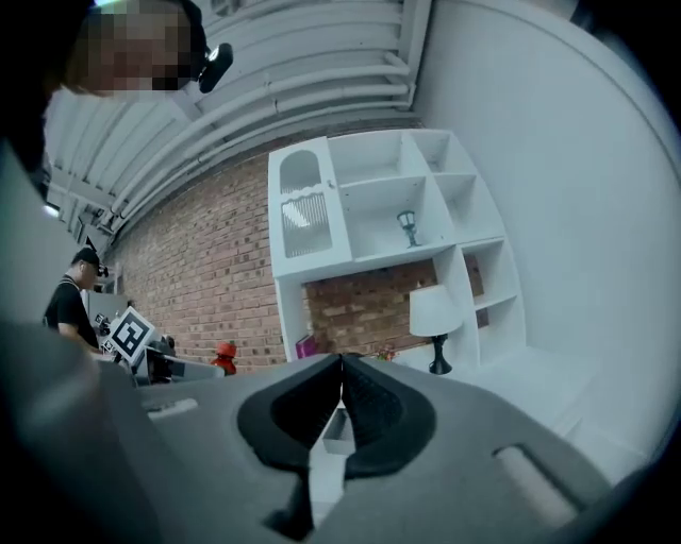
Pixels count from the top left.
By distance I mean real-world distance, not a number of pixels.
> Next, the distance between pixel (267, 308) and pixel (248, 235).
Straight line: 20 in.
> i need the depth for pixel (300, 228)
24 in or so.
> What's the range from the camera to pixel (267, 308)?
About 35 in.
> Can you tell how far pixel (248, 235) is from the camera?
Pixel (248, 235) sits about 38 in away.
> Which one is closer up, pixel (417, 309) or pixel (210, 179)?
It looks like pixel (417, 309) is nearer.
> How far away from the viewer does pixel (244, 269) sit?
37 in from the camera.
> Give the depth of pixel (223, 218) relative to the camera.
About 40 in from the camera.
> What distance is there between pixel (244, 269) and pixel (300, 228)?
Estimated: 23 in.
